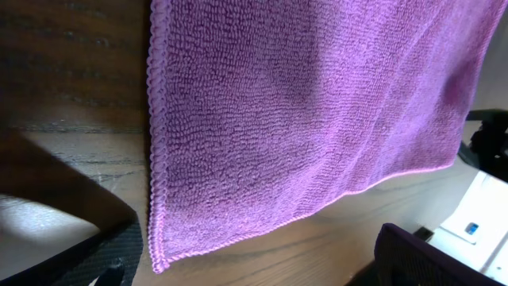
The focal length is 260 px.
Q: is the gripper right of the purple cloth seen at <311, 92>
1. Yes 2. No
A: 2
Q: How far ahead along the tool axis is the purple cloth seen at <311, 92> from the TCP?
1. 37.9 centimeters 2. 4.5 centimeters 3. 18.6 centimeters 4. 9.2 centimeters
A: 2
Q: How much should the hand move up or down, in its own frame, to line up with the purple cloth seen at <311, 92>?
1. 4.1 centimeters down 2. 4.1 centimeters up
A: 2
